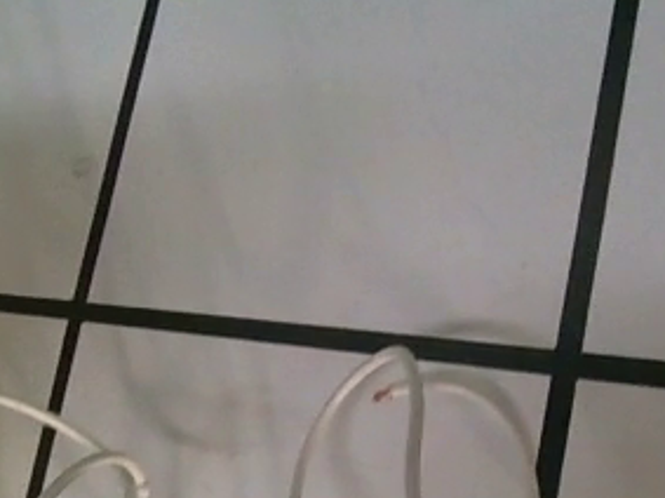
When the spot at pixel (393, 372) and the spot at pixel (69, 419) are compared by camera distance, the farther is the spot at pixel (69, 419).
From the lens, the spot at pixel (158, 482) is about 0.162 m away.
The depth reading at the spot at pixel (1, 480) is 0.182 m.
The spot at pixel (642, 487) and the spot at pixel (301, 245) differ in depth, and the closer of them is the spot at pixel (642, 487).
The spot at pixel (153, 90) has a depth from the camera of 0.193 m.
